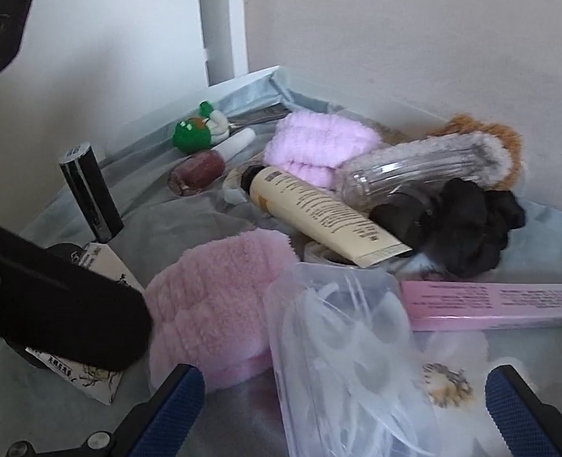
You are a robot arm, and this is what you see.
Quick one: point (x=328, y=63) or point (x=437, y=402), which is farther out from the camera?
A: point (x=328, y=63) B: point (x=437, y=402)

A

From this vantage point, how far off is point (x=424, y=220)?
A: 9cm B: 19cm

B

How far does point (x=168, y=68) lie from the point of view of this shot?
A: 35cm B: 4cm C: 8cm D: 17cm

A

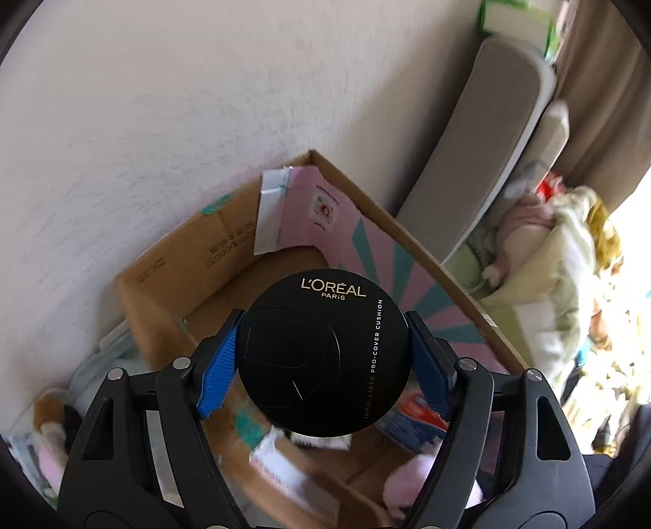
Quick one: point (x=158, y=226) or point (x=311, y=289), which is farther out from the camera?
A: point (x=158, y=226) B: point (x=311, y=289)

A

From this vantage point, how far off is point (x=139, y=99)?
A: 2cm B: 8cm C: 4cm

B

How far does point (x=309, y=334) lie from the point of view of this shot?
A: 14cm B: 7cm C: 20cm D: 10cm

D

